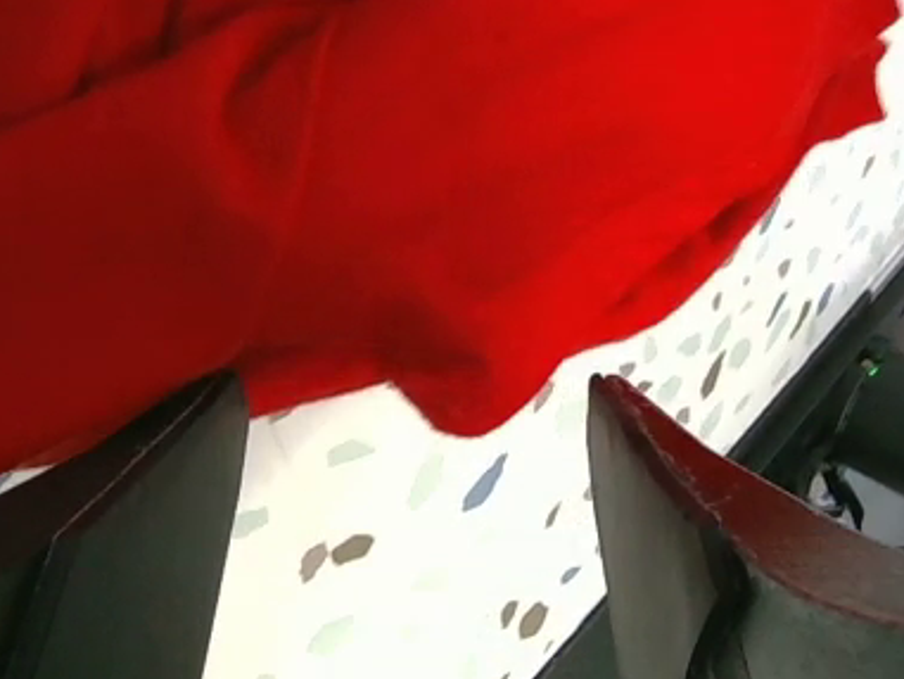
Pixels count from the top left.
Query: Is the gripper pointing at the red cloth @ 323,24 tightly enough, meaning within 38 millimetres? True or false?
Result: False
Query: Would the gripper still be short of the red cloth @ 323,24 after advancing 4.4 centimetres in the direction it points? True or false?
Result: False
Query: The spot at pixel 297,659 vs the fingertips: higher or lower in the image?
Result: Lower
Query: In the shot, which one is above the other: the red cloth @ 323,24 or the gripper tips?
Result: The red cloth @ 323,24
